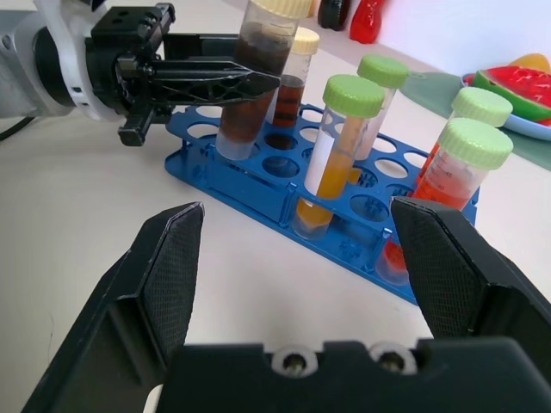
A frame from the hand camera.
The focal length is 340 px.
Input: Pixel column 365, row 41 closer than the blue rack at pixel column 250, row 185?
Output: No
Input: Which one is farther, camera-wise: pixel column 473, row 84 or pixel column 457, row 109?
Output: Pixel column 473, row 84
Input: How far is the brown tube at pixel column 263, row 47 from where the picture was taken? Give it in inches.
Output: 7.5 in
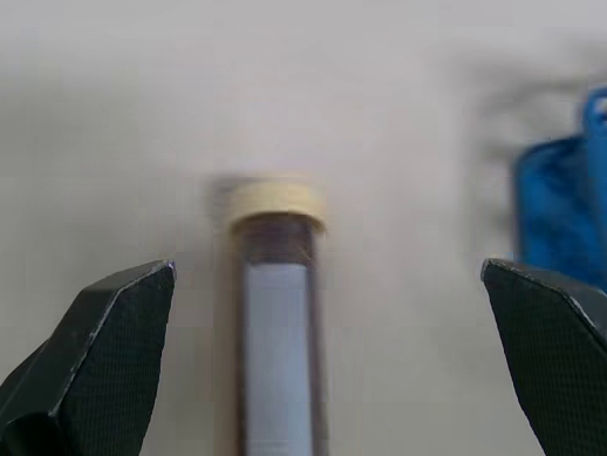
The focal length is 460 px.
Input: Pixel column 55, row 334 closer than the brown tube at pixel column 273, row 361?
Output: Yes
Input: How far is pixel column 605, row 305 from where the picture was taken? Give it in inches.
Output: 2.8 in
